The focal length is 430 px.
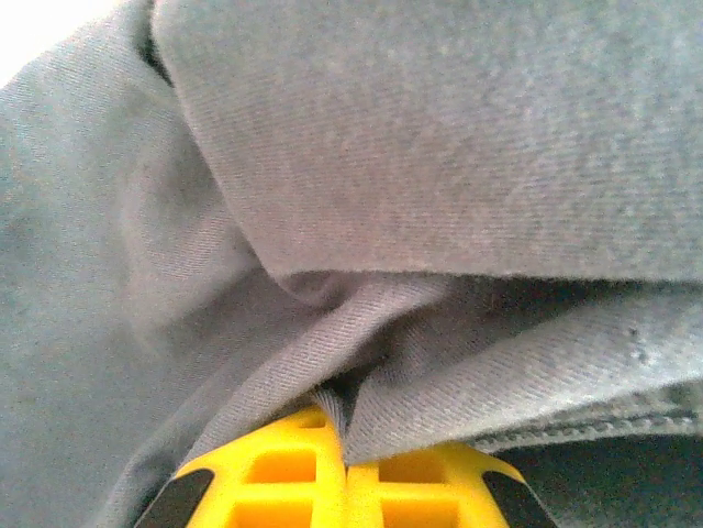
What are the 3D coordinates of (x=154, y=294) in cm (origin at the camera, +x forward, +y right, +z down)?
(11.0, -4.9, 0.7)

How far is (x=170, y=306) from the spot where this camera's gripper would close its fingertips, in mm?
53

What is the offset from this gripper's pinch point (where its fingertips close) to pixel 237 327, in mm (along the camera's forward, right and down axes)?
(13, -27, -20)

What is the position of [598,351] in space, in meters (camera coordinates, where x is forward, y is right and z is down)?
(0.051, 0.030, 0.010)

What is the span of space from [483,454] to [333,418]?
0.083 ft

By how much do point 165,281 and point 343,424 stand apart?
60 mm

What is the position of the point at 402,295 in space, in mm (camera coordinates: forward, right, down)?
(70, 9, 4)

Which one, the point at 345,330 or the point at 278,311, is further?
the point at 278,311

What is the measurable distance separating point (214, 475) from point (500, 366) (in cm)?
4.4

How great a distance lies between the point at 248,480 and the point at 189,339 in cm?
5.6

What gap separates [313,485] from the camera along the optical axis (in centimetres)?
6.1

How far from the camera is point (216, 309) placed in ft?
0.353

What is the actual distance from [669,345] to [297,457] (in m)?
0.055

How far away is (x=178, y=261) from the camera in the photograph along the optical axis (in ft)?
0.346

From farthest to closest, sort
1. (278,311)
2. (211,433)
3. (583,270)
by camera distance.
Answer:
(278,311) → (211,433) → (583,270)

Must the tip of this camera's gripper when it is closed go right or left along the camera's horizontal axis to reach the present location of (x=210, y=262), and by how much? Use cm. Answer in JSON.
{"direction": "left", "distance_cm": 3.3}

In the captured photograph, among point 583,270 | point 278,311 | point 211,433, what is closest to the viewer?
point 583,270

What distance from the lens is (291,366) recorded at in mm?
74

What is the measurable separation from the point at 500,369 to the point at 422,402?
1.2cm

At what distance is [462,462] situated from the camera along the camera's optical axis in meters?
0.066

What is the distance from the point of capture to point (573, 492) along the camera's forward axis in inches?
3.37

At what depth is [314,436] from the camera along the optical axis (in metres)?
0.074

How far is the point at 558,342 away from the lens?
0.176ft

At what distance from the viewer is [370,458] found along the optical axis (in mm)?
64

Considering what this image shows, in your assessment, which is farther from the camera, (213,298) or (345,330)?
(213,298)
